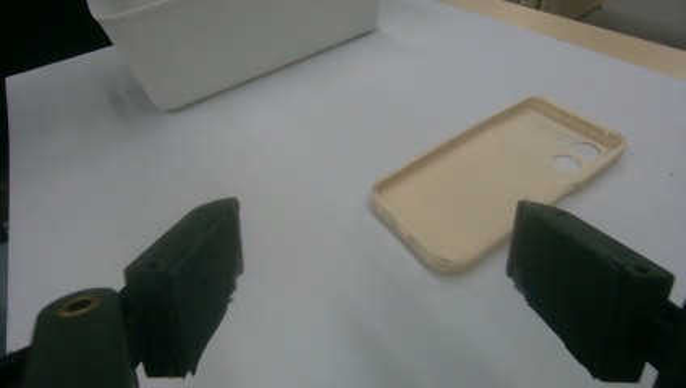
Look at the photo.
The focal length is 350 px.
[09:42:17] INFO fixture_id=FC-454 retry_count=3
(1) distance camera the beige phone case at pixel (500,183)
Solution: 23.4 cm
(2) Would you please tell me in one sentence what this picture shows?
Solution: A beige phone case lies on a white surface near a white bin, with two black gripper fingers in the foreground.
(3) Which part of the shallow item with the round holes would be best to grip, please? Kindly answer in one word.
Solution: Edges
(4) Range to the spot at (612,144)?
Solution: 24.3 cm
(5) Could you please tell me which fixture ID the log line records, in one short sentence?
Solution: The fixture ID is FC-454.
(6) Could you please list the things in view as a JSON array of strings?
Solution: ["beige phone case", "white bin", "black gripper fingers", "white tabletop surface"]
(7) Say whether the spot at (164,324) sits closer to the lens than the white bin at pixel (243,44) does. (Y/N)
Solution: Y
